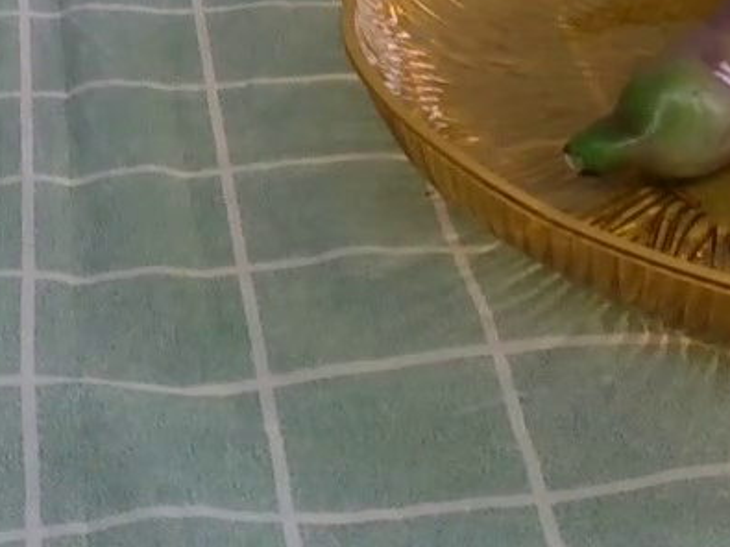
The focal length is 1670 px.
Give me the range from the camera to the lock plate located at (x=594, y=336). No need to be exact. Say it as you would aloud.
Not in view
